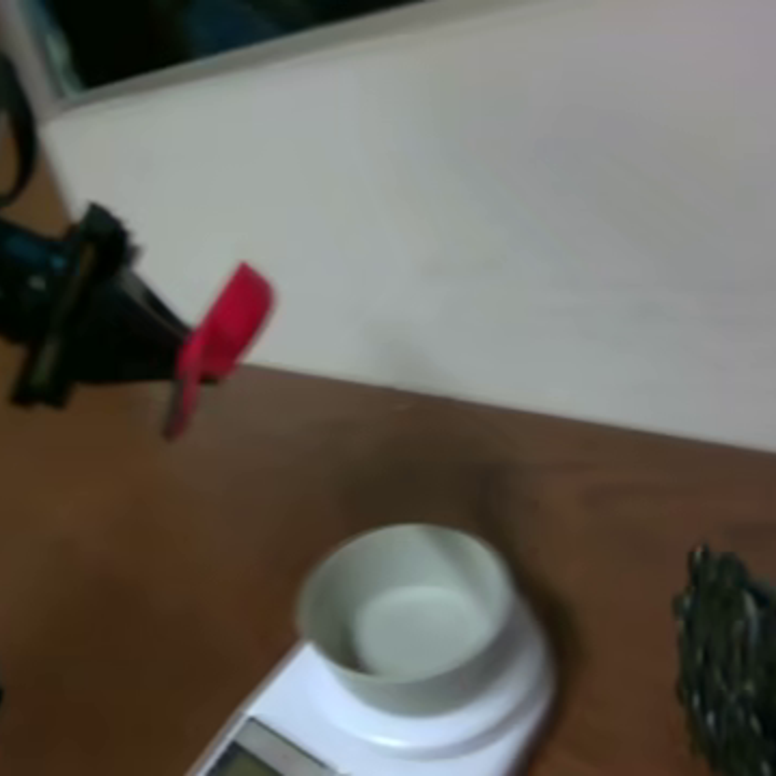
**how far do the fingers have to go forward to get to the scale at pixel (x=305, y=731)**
0.212 m.

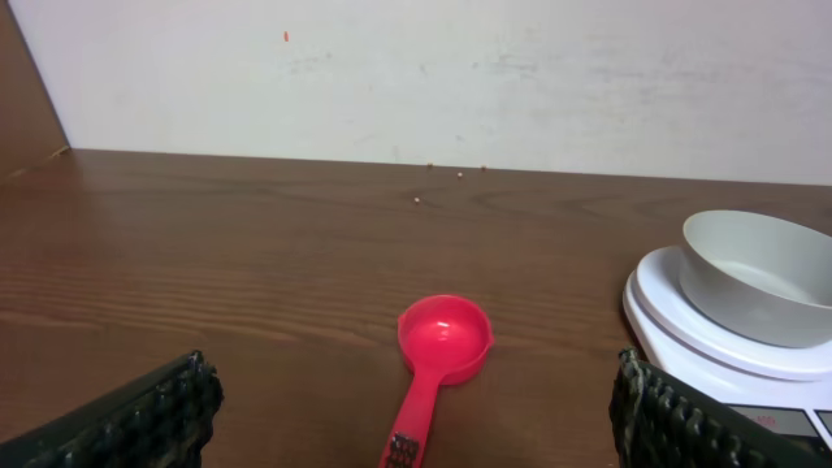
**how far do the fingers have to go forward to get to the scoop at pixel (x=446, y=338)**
0.178 m.

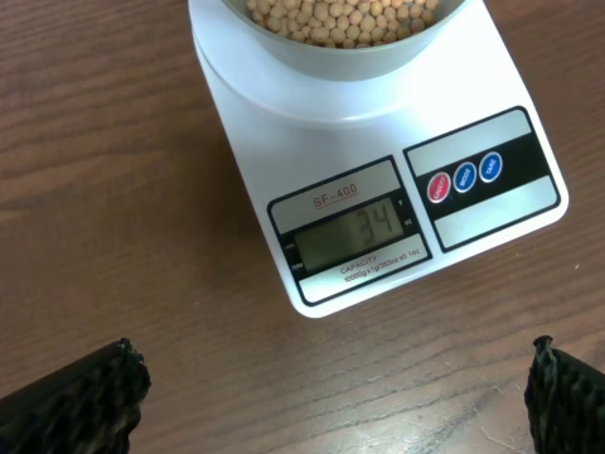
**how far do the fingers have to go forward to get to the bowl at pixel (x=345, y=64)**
0.114 m.

